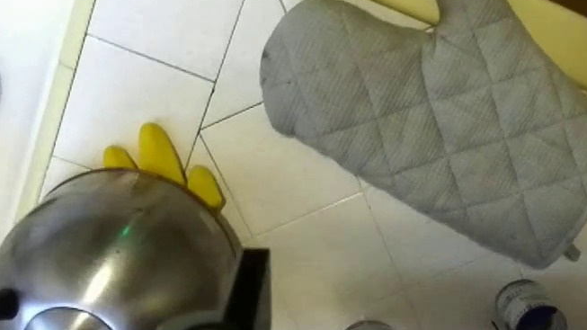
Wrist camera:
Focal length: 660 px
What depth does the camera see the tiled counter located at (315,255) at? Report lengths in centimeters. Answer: 60.3 centimeters
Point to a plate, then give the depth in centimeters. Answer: plate not found
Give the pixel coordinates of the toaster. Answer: toaster not found
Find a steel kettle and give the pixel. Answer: (121,255)
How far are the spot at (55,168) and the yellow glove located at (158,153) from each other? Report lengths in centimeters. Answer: 9.3 centimeters
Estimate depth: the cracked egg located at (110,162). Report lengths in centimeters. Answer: no cracked egg in this image
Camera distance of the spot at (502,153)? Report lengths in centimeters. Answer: 53.3 centimeters
